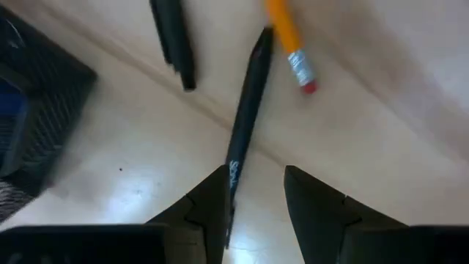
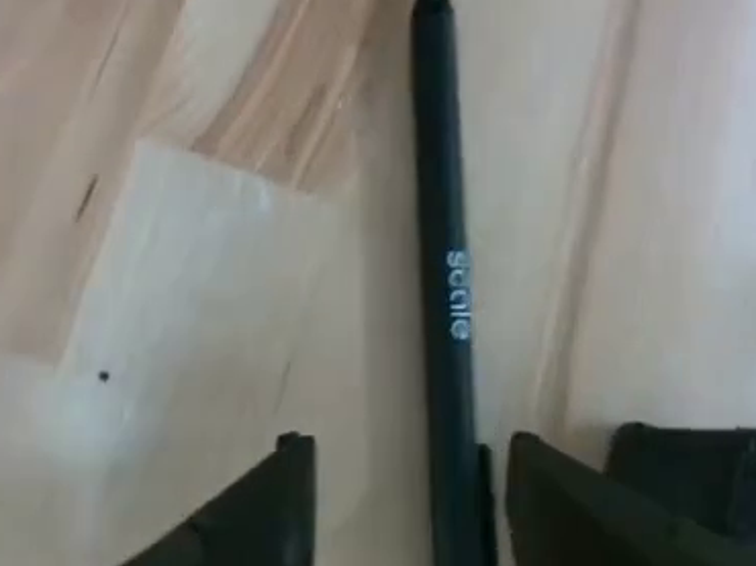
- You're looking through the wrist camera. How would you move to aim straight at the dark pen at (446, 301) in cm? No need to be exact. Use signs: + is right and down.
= (1, -2)
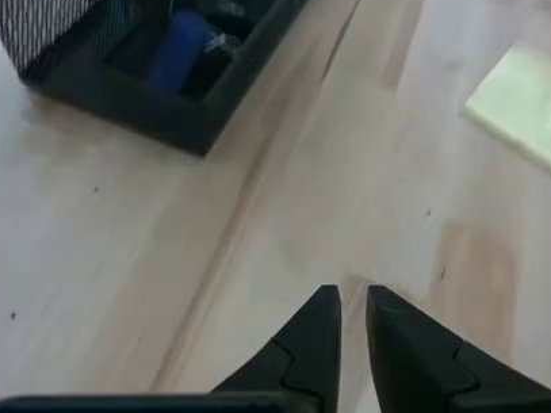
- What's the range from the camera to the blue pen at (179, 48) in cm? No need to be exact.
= 22
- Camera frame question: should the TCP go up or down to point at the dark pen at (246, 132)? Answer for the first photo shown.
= up
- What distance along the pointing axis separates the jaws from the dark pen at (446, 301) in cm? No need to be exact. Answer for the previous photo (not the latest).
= 4
